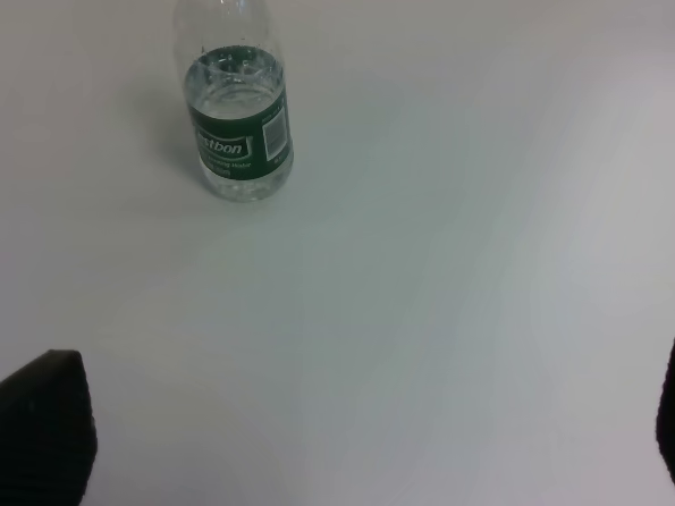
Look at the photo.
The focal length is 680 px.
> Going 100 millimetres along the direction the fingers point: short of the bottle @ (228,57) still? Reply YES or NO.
YES
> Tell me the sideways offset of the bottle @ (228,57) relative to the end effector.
Best guess: 2.9 inches left.
